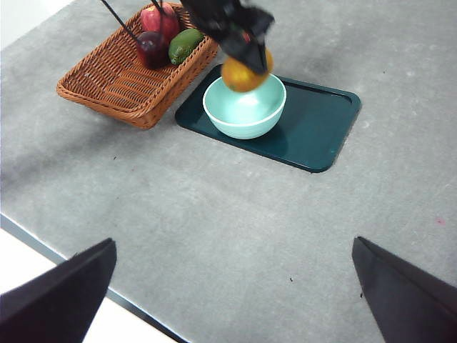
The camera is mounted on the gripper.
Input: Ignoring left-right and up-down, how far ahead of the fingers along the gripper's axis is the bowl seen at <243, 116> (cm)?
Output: 39.0 cm
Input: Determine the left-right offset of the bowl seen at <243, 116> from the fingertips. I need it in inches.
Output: 0.6 in right
